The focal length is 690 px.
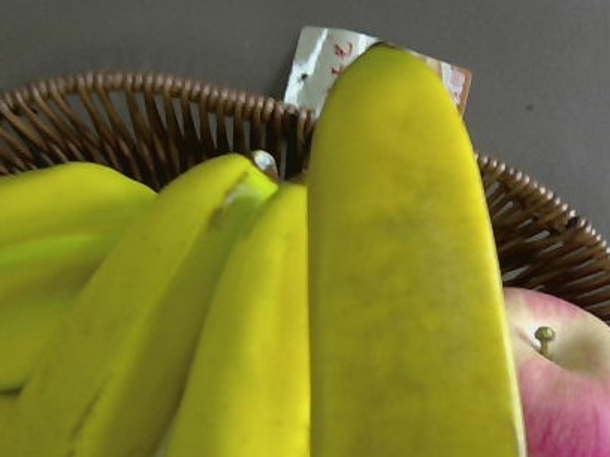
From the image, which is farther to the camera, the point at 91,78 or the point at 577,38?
the point at 577,38

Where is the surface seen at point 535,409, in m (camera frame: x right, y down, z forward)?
(0.068, 0.053, 0.198)

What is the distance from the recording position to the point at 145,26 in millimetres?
286

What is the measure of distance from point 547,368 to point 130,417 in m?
0.122

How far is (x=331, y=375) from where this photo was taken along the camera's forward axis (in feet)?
0.293

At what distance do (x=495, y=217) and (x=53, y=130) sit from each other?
0.541 feet

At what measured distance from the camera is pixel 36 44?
28.8 cm

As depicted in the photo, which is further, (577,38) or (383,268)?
(577,38)

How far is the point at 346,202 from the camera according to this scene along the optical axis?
0.099 metres

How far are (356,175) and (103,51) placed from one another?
21.6 centimetres

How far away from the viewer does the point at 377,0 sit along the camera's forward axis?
0.282 metres

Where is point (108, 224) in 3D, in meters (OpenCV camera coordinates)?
(-0.063, -0.001, 0.228)

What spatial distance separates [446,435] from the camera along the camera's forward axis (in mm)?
79

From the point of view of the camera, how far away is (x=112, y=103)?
0.252 m

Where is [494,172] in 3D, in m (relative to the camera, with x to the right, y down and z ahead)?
(0.066, -0.020, 0.240)

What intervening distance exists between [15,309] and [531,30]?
0.722ft

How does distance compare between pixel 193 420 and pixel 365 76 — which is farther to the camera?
pixel 193 420

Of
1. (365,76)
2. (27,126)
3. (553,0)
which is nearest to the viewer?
(365,76)

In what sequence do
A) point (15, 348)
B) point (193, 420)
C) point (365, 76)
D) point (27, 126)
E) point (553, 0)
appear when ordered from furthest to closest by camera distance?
point (553, 0) → point (27, 126) → point (15, 348) → point (193, 420) → point (365, 76)

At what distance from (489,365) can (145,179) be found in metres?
0.210

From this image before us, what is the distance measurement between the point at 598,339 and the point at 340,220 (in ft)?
0.519

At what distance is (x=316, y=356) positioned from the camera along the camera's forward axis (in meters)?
0.094

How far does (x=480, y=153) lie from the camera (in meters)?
0.283
